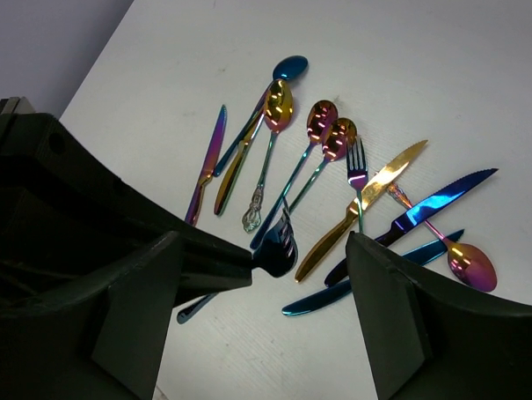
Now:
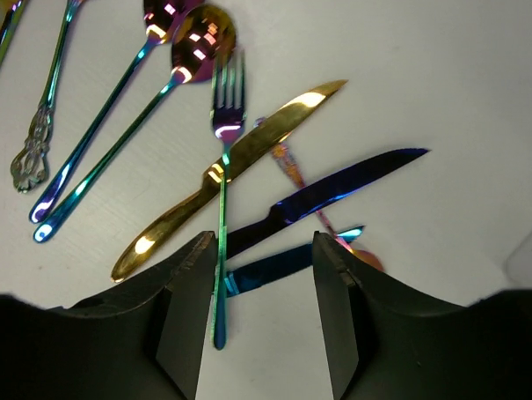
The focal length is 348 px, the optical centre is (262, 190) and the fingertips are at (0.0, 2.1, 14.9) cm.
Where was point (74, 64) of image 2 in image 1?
[274, 163]
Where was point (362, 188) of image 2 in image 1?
[453, 203]
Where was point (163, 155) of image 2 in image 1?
[322, 202]
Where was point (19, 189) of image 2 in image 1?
[246, 231]
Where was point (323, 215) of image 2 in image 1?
[430, 225]
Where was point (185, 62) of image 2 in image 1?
[331, 149]
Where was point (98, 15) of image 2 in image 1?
[285, 138]
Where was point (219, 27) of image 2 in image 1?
[345, 125]
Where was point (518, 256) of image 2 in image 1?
out of view
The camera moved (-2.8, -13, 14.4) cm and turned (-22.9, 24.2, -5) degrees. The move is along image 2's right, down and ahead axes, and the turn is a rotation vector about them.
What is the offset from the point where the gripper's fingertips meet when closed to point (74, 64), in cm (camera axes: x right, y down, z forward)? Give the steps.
In image 1: (274, 163)
Lens distortion: small
Without the rotation = (274, 163) rotated by (22.9, -24.2, 5) degrees = (119, -7)
Parallax in y = -7 - 64 = -71 px
Pixels from centre = -7 - 190 = -197 px
Depth = (focal length * move down - pixels from centre * move ahead) / parallax = (348 * (-13) - (-197) * 14.4) / (-71) = (-4524 - (-2836.8)) / (-71) = -1687.2 / (-71) = 23.8 cm
Right of the camera ~ -13.1 cm
Down from the camera ~ -8.7 cm
Offset = (right, down, depth) - fingertips = (-13.1, -8.7, 23.8) - (0.0, 2.1, 14.9) = (-13.1, -10.8, 8.9) cm
Between the fingers? no
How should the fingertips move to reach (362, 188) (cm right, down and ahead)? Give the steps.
In image 1: (453, 203)
Lens distortion: small
Without the rotation = (453, 203) rotated by (22.9, -24.2, 5) degrees = (298, 74)
Parallax in y = 74 - 188 = -114 px
Pixels from centre = 74 - 190 = -116 px
Depth = (focal length * move down - pixels from centre * move ahead) / parallax = (348 * (-13) - (-116) * 14.4) / (-114) = (-4524 - (-1670.4)) / (-114) = -2853.6 / (-114) = 25.0 cm
Right of the camera = (x - centre x) * depth / focal length = (362 - 262) * 25.0 / 348 = 7.2 cm
Down from the camera = (y - centre y) * depth / focal length = (188 - 190) * 25.0 / 348 = -0.1 cm
Offset = (right, down, depth) - fingertips = (7.2, -0.1, 25.0) - (0.0, 2.1, 14.9) = (7.2, -2.2, 10.1) cm
Between the fingers? no
